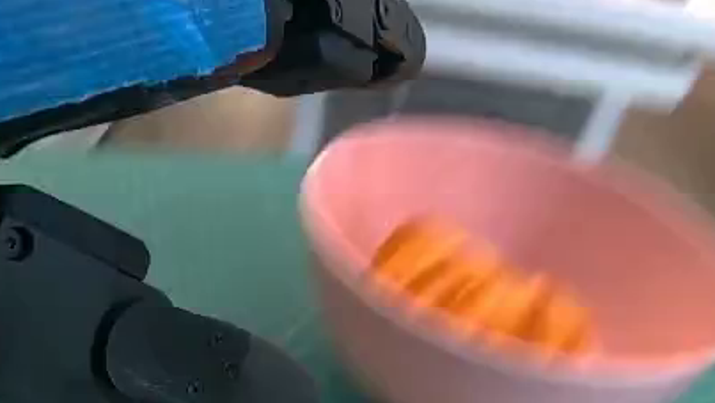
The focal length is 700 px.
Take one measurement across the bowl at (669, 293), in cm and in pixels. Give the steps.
Real size ≈ 15.7 cm
Opposite edges: (301, 216), (703, 371)
Size in the image = √((703 - 301)² + (371 - 216)²) = 431 px
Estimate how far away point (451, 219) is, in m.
0.395
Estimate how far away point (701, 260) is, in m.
0.326
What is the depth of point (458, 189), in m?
0.394
